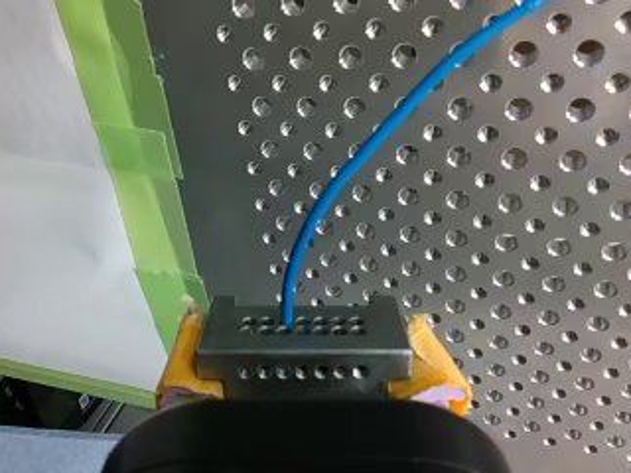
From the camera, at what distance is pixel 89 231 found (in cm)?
33.9

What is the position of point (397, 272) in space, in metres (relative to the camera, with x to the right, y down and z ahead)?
(0.039, 0.017, 0.283)

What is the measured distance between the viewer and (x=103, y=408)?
1001 millimetres

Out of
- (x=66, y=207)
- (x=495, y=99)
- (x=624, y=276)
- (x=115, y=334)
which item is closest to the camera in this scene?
(x=495, y=99)

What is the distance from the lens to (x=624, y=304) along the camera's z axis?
0.26 meters

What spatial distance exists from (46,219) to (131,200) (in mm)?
75

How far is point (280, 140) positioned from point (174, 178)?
0.07 m

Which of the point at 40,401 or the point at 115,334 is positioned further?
the point at 40,401

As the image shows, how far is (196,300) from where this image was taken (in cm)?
34.2

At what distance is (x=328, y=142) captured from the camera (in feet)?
0.82

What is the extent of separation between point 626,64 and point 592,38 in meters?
0.01

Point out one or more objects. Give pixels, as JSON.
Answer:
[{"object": "blue cable", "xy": [365, 160]}]

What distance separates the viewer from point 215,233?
30.5 centimetres

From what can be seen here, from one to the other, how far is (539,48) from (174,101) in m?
0.15

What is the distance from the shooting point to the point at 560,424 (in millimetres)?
311

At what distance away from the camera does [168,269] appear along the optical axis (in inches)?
13.12

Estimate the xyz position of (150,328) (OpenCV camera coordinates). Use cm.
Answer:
(-10.6, 5.9, 37.7)

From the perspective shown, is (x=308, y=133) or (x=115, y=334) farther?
(x=115, y=334)
